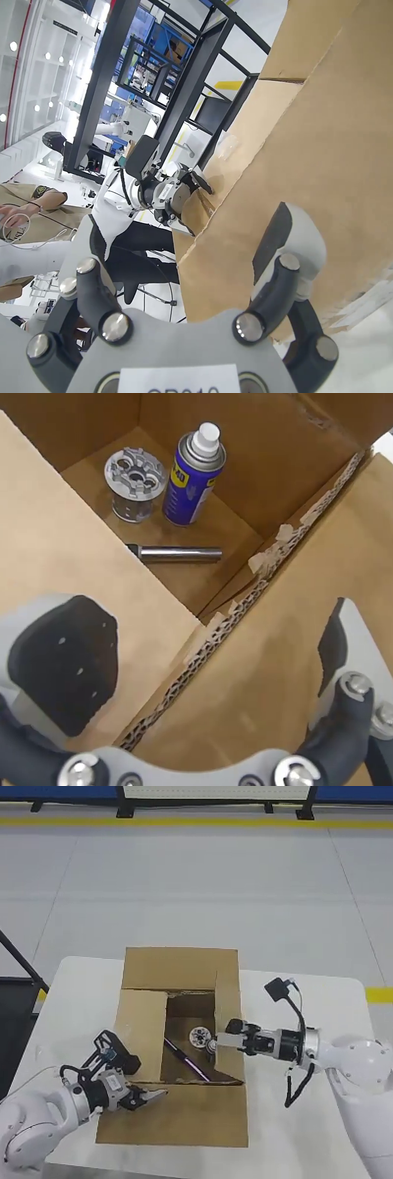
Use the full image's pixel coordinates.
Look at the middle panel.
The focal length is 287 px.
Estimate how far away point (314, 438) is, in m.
0.236
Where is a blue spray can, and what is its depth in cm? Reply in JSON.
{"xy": [191, 476], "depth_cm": 25.6}
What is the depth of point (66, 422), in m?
0.281
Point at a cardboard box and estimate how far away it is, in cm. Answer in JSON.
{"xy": [77, 400], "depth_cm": 27.2}
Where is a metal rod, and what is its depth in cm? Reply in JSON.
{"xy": [176, 553], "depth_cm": 30.5}
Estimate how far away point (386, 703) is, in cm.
8.0
